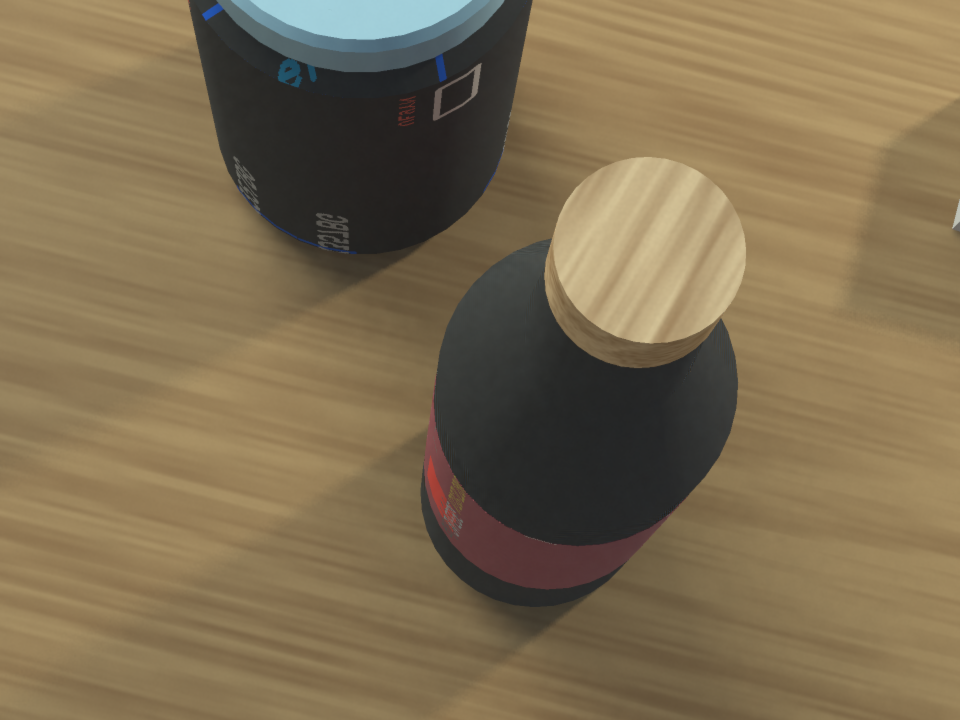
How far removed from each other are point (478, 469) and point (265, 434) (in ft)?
0.50

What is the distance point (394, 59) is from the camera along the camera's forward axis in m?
0.42

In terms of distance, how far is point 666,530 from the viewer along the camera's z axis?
0.55 m

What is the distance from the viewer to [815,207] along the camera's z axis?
567 millimetres

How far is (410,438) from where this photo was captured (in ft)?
1.79

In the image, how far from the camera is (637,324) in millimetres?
318

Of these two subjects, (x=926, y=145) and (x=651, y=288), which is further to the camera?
(x=926, y=145)

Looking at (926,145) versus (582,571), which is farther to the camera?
(926,145)

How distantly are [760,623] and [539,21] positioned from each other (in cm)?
17.6

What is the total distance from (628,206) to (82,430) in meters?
0.26

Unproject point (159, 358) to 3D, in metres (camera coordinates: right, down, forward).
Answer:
(-0.085, 0.000, 0.548)

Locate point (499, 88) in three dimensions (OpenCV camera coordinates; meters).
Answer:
(0.004, -0.062, 0.476)

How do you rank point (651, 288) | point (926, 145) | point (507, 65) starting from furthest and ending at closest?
point (926, 145) > point (507, 65) > point (651, 288)

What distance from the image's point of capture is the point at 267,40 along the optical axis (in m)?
0.43

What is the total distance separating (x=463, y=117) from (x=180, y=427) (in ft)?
0.42

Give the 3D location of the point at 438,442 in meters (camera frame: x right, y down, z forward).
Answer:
(-0.009, 0.017, 0.432)

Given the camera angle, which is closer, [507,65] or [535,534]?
[535,534]

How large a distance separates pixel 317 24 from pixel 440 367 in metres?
0.07

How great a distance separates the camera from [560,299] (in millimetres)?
324

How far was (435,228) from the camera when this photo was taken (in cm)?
54.7

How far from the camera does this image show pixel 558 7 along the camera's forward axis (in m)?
0.58

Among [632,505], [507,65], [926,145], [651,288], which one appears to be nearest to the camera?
[651,288]

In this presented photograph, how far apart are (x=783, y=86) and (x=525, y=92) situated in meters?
0.07
